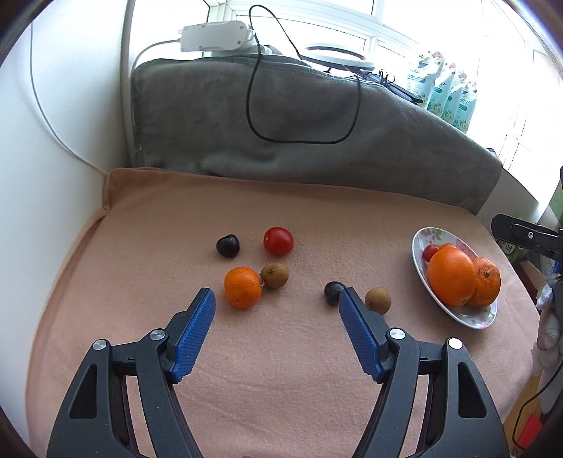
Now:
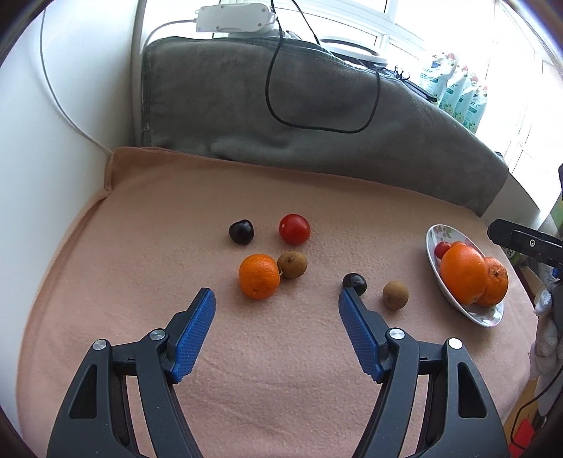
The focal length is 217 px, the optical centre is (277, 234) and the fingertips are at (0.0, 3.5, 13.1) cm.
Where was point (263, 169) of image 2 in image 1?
[251, 183]
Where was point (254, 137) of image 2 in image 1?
[240, 153]
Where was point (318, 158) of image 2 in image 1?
[304, 169]
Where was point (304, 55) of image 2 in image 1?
[282, 70]
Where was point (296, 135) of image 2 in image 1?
[280, 148]
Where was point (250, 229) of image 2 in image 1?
[236, 243]
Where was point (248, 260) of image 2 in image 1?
[231, 272]
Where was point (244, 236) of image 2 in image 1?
[230, 250]
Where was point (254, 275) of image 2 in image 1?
[236, 287]
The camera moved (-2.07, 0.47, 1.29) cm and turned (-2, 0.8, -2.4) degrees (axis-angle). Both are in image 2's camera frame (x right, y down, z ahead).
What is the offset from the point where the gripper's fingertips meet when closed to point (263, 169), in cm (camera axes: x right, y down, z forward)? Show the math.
In image 1: (251, 183)
Lens distortion: small
With the camera's turn undone = (251, 183) rotated by (2, -0.8, 2.4) degrees = (250, 174)
Shift in x = 250 − 263 = -13 px
Pixels from centre = 250 − 277 = -27 px
Depth = (focal length × move right − pixels from centre × move ahead) ÷ shift = (217 × (-2.07) − (-27) × 1.29) ÷ (-13) = (-449.19 − (-34.83)) ÷ (-13) = -414.36 ÷ (-13) = 31.9 cm
Right of the camera ≈ -2.1 cm
Down from the camera ≈ -9.8 cm
Offset = (right, down, depth) − fingertips = (-2.1, -9.8, 31.9) − (0.0, 3.5, 13.1) = (-2.1, -13.3, 18.8) cm
Would closing now pinch that exact spot? no
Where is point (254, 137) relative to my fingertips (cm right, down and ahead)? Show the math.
In image 1: (240, 153)
Lens distortion: small
With the camera's turn undone = (240, 153) rotated by (2, -0.8, 2.4) degrees = (240, 142)
Shift in x = 240 − 254 = -14 px
Pixels from centre = 240 − 277 = -37 px
Depth = (focal length × move right − pixels from centre × move ahead) ÷ shift = (217 × (-2.07) − (-37) × 1.29) ÷ (-14) = (-449.19 − (-47.73)) ÷ (-14) = -401.46 ÷ (-14) = 28.7 cm
Right of the camera ≈ -3.3 cm
Down from the camera ≈ -13.7 cm
Offset = (right, down, depth) − fingertips = (-3.3, -13.7, 28.7) − (0.0, 3.5, 13.1) = (-3.3, -17.2, 15.6) cm
Would closing now pinch that exact spot? no
